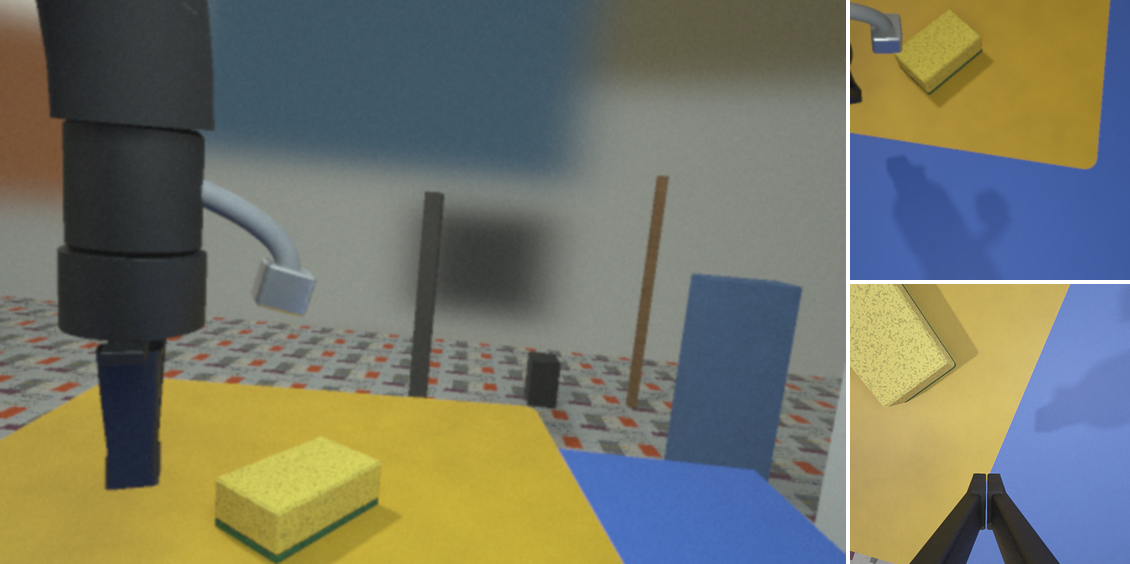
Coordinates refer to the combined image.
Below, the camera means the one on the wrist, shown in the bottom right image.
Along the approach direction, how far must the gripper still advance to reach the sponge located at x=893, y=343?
51 millimeters.
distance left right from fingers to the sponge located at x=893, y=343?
Left by 73 millimeters.
